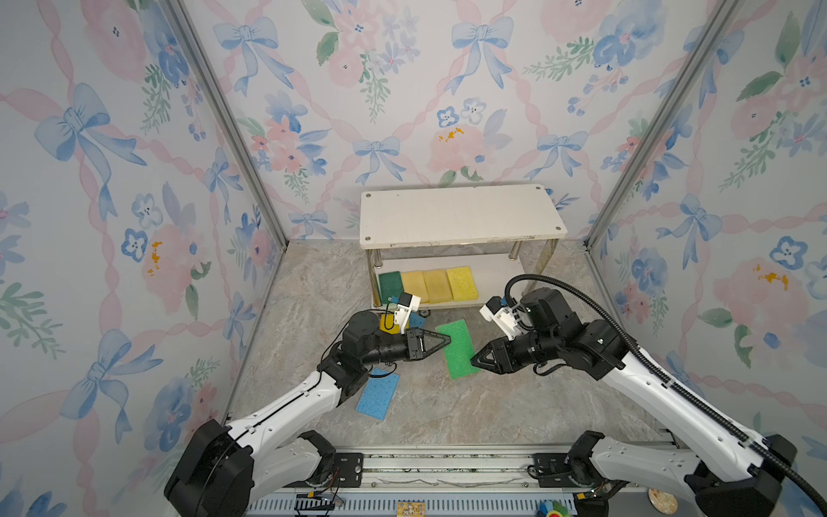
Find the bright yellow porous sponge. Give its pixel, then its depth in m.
(463, 287), 1.003 m
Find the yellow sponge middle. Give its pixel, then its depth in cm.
(438, 290), 99.0 cm
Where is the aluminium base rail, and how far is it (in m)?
(449, 482), 0.742 m
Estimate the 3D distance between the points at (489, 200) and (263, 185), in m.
0.744
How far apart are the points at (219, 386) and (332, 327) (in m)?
0.330
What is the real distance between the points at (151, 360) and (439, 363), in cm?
66.4
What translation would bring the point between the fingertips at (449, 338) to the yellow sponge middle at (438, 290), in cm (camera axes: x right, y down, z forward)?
-0.5, -9.3, 28.3
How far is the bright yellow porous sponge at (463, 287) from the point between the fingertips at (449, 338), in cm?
32.2
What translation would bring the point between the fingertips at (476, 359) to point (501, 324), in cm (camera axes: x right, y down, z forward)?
4.1, -8.4, -5.2
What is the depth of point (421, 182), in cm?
107.3
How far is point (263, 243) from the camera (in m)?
1.145
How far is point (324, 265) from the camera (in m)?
1.159
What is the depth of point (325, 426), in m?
0.818
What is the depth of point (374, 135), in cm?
95.0
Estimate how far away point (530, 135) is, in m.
0.952
